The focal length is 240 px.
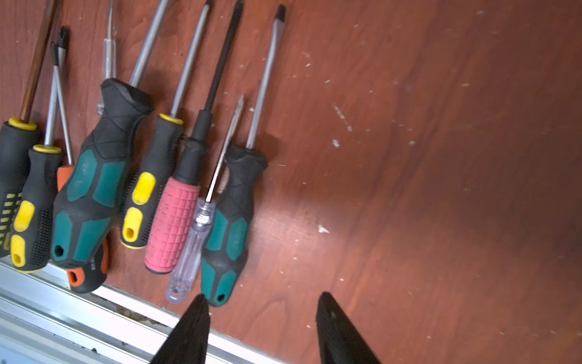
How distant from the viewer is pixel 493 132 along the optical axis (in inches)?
6.38

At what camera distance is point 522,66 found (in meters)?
0.154

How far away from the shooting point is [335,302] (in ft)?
0.303

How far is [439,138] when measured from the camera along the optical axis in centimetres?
16.2

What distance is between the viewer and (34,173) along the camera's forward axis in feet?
0.473

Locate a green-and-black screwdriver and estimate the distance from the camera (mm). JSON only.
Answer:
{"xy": [230, 220], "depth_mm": 143}

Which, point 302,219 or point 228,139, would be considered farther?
point 302,219

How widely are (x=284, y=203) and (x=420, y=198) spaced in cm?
8.9

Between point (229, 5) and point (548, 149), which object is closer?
point (229, 5)

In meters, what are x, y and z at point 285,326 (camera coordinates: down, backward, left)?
(0.102, -0.191, 0.005)

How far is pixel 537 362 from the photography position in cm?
19.9

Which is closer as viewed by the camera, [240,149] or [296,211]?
[240,149]

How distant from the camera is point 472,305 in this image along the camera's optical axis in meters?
0.188

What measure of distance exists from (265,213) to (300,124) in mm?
62

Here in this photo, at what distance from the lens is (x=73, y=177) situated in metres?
0.123

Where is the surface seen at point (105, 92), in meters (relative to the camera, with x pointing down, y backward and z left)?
(-0.047, -0.123, 0.104)

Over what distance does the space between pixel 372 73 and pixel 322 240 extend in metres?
0.107

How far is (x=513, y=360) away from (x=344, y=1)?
25.7 centimetres
